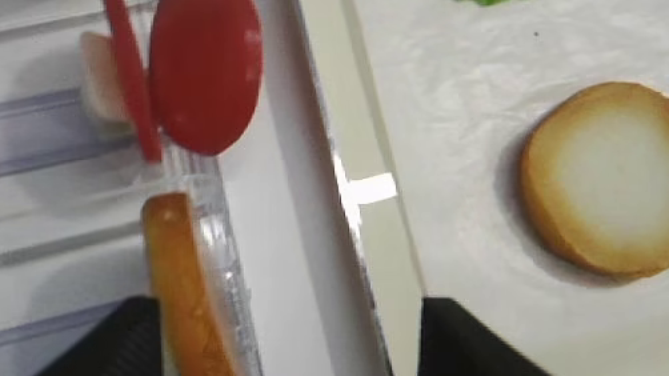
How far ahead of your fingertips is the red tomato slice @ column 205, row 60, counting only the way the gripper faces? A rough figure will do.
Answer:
The red tomato slice @ column 205, row 60: 18 cm.
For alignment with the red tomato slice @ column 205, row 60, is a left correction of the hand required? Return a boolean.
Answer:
True
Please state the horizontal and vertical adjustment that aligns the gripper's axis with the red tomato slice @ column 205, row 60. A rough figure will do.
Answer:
It's 3 cm left and 2 cm up in the gripper's frame.
